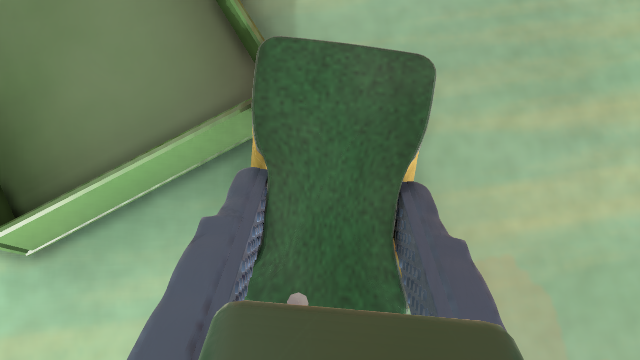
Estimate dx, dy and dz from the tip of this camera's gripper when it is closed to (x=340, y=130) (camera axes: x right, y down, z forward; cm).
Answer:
(0.3, -2.3, -0.6)

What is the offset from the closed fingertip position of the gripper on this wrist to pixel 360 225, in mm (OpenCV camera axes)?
(9, 9, -16)

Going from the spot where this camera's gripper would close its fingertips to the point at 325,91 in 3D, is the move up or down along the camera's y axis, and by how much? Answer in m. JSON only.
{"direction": "up", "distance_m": 0.036}

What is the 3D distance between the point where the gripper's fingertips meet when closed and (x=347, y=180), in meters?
0.013

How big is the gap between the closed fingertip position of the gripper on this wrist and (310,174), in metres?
0.015

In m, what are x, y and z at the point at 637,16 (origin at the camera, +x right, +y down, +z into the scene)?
(0.177, -0.091, 0.266)

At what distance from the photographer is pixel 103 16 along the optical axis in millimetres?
249

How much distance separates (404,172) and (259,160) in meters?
0.051

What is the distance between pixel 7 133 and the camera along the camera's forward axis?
229 millimetres

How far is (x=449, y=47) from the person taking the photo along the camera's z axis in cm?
25.6

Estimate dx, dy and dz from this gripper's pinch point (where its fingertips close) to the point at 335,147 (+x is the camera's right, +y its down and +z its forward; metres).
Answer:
(0.001, -0.017, -0.008)

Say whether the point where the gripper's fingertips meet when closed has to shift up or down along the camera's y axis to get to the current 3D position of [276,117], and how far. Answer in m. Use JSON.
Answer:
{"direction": "up", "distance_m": 0.027}

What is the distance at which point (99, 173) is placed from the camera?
22.6 cm

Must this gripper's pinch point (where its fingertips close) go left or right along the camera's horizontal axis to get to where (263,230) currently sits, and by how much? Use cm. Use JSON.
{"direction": "left", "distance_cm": 2.2}

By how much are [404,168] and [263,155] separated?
4.6 centimetres

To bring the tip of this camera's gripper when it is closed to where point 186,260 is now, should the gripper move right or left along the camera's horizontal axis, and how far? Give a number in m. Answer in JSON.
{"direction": "left", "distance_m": 0.035}

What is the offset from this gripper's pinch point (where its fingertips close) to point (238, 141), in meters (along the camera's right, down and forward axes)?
(-0.043, -0.024, 0.063)

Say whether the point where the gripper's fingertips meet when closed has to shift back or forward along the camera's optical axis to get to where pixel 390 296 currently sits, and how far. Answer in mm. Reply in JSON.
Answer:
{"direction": "back", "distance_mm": 23}

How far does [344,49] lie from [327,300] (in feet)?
0.286

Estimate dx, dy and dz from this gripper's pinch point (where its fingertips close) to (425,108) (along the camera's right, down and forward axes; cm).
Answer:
(3.2, -3.0, -0.5)
